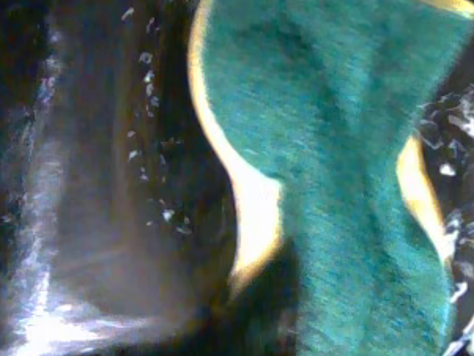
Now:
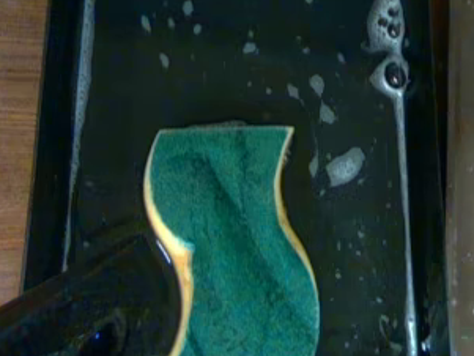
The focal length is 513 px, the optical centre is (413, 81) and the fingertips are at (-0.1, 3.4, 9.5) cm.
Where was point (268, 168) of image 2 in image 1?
[416, 85]
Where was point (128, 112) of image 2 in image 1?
out of view
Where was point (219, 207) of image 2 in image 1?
[323, 132]
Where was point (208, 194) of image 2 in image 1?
[307, 108]
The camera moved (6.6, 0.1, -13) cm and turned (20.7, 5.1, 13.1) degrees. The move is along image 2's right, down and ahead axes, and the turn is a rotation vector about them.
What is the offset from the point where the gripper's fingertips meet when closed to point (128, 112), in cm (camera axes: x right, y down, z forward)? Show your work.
In image 1: out of view, so can't triangulate
Depth ≈ 26.3 cm
Right of the camera = (x − centre x) × depth ÷ focal length = (128 − 413) × 26.3 ÷ 513 = -14.6 cm
Down from the camera = (y − centre y) × depth ÷ focal length = (112 − 81) × 26.3 ÷ 513 = 1.6 cm
From the fingertips = (right, down, depth) − fingertips = (-14.6, 1.6, 26.3) − (-0.1, 3.4, 9.5) = (-14.5, -1.8, 16.8) cm
If I closed now, would that point be between the fingertips? no
